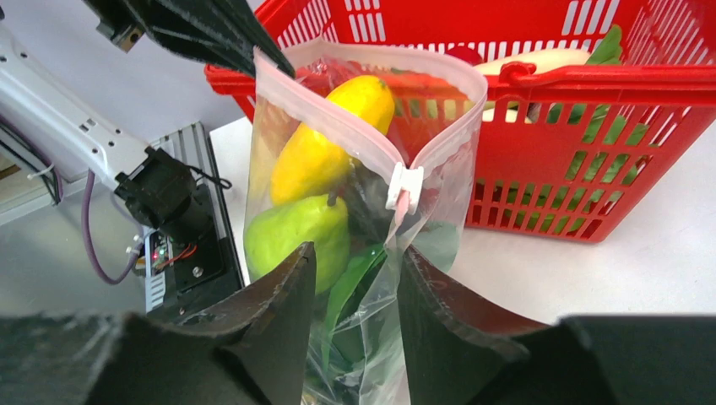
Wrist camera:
<question>Could you figure out which of the point at (99, 39) and the point at (438, 329) is farther away?
[A] the point at (99, 39)
[B] the point at (438, 329)</question>
<answer>A</answer>
<question>Between the point at (547, 172) and the point at (452, 37), which is nearer the lens?
[A] the point at (547, 172)
[B] the point at (452, 37)</question>
<answer>A</answer>
<question>Is it the point at (466, 44) or the point at (676, 245) that's farther from the camera?
[A] the point at (676, 245)
[B] the point at (466, 44)</question>
<answer>B</answer>
<question>depth from camera for the point at (640, 218)
[A] 83.1 cm
[B] 162.1 cm
[C] 42.7 cm</question>
<answer>C</answer>
